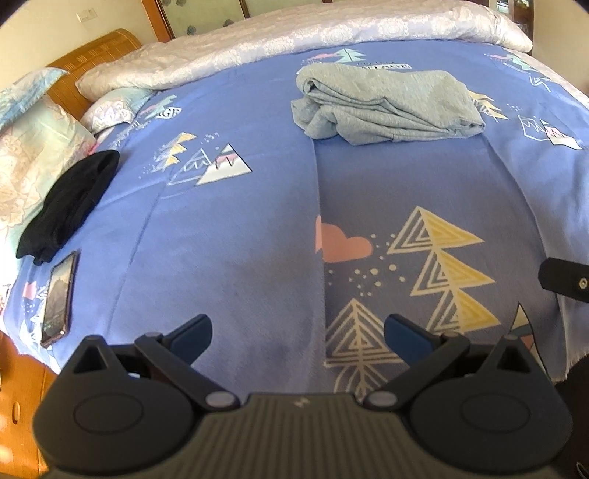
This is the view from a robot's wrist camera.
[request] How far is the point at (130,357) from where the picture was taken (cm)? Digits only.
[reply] 7.9
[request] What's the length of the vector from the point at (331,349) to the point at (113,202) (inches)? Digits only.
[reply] 19.1
